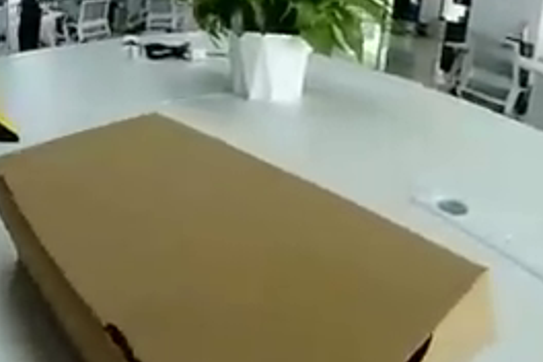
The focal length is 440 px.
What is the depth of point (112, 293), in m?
0.17
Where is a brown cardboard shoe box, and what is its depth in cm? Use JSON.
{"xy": [262, 323], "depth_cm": 15.4}
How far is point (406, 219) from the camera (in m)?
0.42
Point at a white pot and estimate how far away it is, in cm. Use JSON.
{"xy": [270, 64], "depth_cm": 72.5}
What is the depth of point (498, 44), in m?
2.65
